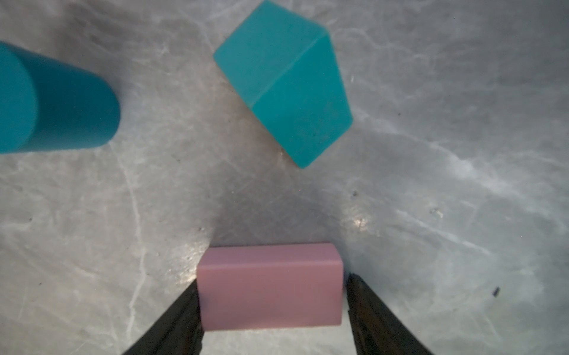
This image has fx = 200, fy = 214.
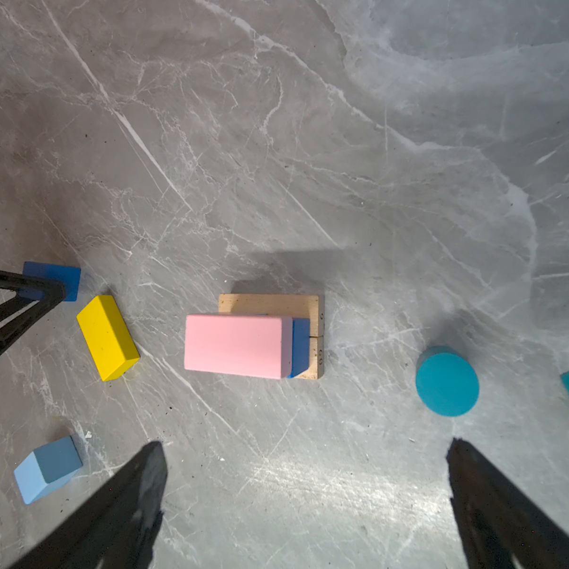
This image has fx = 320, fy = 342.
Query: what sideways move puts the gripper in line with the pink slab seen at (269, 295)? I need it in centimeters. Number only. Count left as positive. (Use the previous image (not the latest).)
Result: +0.3
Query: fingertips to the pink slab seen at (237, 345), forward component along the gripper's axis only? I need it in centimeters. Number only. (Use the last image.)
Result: 7.5
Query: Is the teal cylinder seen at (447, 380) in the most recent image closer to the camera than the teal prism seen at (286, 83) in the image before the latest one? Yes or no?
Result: No.
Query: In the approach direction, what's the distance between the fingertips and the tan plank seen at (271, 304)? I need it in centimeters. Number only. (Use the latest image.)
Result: 12.2
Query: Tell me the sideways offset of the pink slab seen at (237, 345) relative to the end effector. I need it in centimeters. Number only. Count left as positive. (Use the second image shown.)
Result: +3.6
